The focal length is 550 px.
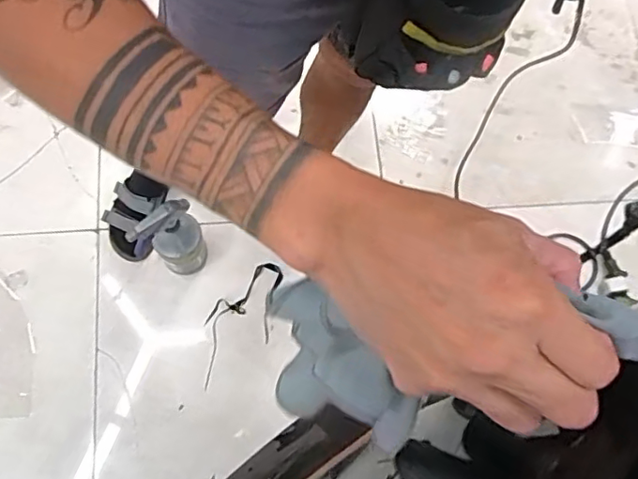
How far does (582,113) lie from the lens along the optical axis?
52.51 inches

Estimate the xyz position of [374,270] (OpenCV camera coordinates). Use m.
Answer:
(0.020, 0.012, 0.223)

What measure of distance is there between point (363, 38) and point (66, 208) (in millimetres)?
880

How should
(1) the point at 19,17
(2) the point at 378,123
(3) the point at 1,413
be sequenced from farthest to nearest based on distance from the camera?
(2) the point at 378,123 → (3) the point at 1,413 → (1) the point at 19,17

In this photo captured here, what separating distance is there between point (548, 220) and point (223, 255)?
68.0 centimetres

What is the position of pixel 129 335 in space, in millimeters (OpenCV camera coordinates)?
(-385, 196, 1062)

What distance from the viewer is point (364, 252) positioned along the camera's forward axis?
0.23 meters

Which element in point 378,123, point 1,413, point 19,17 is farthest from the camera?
point 378,123

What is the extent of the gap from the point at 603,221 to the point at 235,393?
83.3 centimetres

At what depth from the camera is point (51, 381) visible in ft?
3.37

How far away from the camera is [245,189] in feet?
0.76

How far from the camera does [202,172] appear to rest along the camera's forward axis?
0.23 meters

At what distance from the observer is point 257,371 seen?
42.13 inches

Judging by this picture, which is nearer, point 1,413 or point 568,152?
point 1,413

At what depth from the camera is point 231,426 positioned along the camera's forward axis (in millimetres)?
1028

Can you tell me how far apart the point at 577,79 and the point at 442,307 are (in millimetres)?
1311

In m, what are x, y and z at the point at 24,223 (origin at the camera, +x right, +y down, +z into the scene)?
(-0.642, -0.035, 1.103)

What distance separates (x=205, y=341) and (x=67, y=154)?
0.53 m

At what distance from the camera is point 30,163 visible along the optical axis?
3.767ft

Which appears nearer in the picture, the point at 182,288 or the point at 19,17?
the point at 19,17

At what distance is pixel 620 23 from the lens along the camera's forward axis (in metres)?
1.40

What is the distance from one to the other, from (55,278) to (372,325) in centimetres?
101.8

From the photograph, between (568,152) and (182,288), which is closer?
(182,288)
